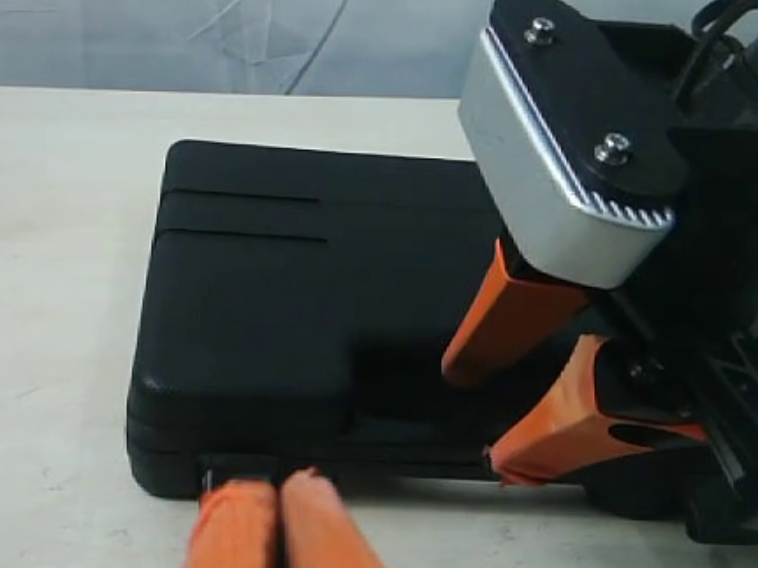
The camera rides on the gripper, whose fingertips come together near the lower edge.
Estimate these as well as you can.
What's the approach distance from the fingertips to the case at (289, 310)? 9.5 in
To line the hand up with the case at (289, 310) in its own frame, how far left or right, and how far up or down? 0.3 in to the right, 2.2 in down
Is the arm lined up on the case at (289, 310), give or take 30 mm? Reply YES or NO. NO
